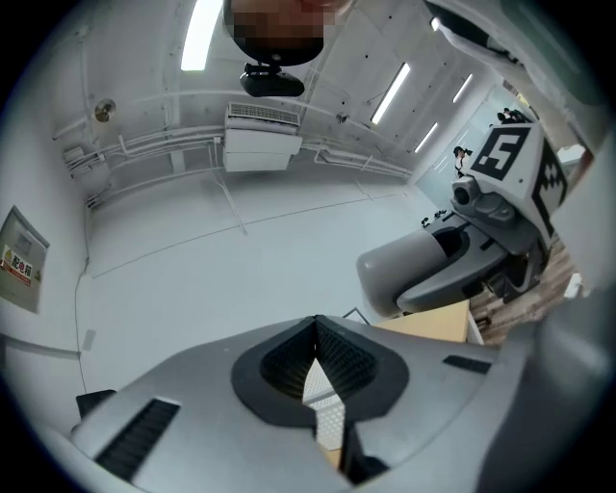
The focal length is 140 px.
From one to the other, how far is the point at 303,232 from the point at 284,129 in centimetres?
126.0

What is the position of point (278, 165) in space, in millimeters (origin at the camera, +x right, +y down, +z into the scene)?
(-405, -1077, 1769)

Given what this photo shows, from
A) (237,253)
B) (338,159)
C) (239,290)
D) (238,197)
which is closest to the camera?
(239,290)

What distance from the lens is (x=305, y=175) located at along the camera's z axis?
7.506 ft

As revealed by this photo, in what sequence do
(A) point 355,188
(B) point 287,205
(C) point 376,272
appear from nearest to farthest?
(C) point 376,272, (B) point 287,205, (A) point 355,188

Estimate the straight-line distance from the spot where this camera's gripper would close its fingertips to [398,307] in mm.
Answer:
87

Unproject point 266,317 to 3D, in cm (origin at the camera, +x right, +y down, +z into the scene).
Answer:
(-32.7, 54.6, 101.9)

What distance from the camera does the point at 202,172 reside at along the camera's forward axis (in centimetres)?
147.2

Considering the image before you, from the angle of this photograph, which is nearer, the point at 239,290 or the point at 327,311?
the point at 239,290

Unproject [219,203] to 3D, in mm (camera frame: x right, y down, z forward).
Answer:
(-974, -462, 1411)

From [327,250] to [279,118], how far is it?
157.7 centimetres

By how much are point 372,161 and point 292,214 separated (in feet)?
7.290

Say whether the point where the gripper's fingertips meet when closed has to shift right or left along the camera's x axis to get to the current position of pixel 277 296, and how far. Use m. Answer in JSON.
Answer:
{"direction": "left", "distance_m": 0.266}

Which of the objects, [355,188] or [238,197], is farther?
[355,188]

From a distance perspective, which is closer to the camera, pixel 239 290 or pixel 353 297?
pixel 239 290

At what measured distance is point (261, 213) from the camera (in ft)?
5.073

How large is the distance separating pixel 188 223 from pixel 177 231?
0.127 metres

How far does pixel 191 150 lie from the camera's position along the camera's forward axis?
4.462 ft

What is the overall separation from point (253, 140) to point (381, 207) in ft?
8.154

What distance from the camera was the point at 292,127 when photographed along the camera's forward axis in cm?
145.6

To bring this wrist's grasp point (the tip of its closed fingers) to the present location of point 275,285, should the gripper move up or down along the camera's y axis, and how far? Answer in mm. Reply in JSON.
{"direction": "down", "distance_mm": 281}

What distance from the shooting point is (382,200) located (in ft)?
9.381

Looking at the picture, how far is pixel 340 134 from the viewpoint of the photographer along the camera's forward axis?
2660 millimetres

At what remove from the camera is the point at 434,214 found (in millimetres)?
3906

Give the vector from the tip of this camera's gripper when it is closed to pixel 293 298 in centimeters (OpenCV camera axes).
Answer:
(-14.3, 38.6, 106.7)

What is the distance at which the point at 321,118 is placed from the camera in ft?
7.042

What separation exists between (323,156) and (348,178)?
1.010 meters
